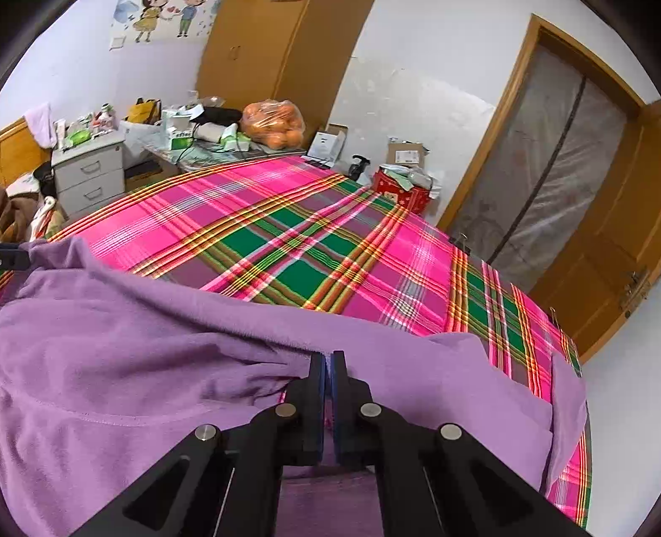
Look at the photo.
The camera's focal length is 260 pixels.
Prompt: Which one's nearer, the spot at (x=248, y=398) or the spot at (x=455, y=289)?
Response: The spot at (x=248, y=398).

Prompt: How far into the scene is the spot at (x=109, y=248), counting from the camera? Roughly is fine.
Response: 19 centimetres.

Prompt: please estimate depth for the spot at (x=373, y=138)
Roughly is fine.
Response: 147 centimetres.

Prompt: Check if the spot at (x=281, y=410) is closer to camera than the spot at (x=443, y=117). (Y/N)
Response: Y.

Prompt: The spot at (x=506, y=171): more than 70 centimetres from the lens or not? (Y/N)
Response: Y.

